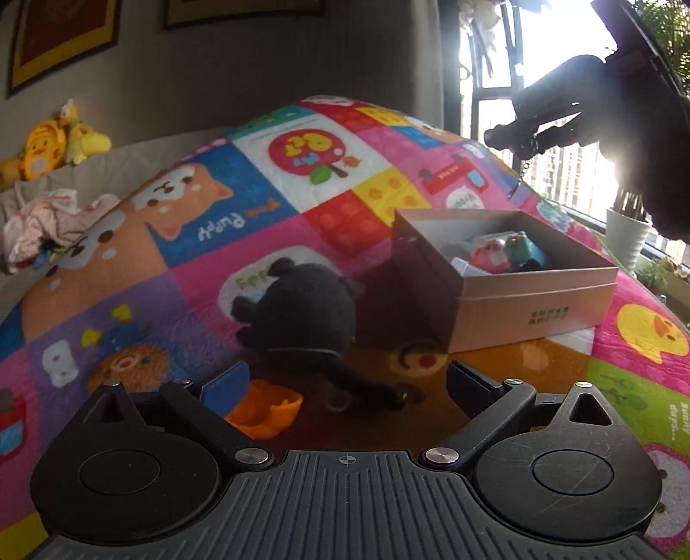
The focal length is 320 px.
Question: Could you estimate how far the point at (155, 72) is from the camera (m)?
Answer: approx. 0.941 metres

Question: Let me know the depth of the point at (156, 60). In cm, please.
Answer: approx. 92.0 centimetres

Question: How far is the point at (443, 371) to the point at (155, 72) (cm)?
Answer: approx. 146.7 centimetres

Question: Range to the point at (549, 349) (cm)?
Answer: approx. 24.6 centimetres

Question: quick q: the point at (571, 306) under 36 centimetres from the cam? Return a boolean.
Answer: true

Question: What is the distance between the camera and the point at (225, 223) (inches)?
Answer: approx. 15.3 inches

